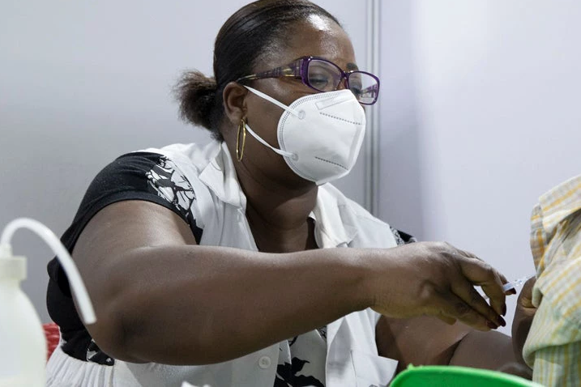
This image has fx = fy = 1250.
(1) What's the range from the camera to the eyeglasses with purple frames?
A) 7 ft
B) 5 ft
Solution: B
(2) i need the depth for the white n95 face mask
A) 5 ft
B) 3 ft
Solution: A
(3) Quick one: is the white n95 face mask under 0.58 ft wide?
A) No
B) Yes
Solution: B
